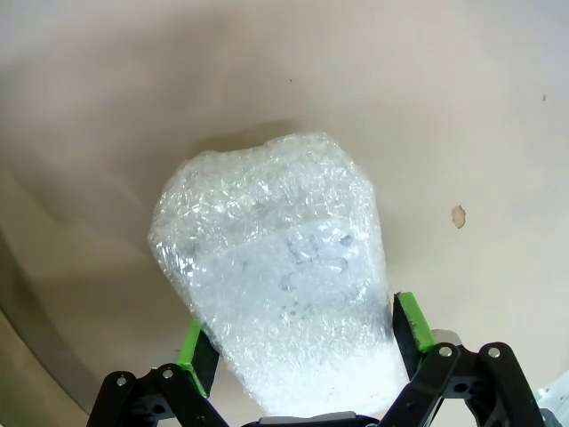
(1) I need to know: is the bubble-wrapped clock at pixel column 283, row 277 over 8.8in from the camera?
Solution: no
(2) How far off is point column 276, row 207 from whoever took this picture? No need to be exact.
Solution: It's 4in away.
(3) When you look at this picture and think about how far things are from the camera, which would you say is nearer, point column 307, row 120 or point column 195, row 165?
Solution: point column 195, row 165
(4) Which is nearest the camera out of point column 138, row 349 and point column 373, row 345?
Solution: Point column 373, row 345 sits closer.
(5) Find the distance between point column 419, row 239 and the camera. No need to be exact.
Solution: That's 7in.
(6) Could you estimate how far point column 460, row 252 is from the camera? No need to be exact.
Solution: I'd say 7in.
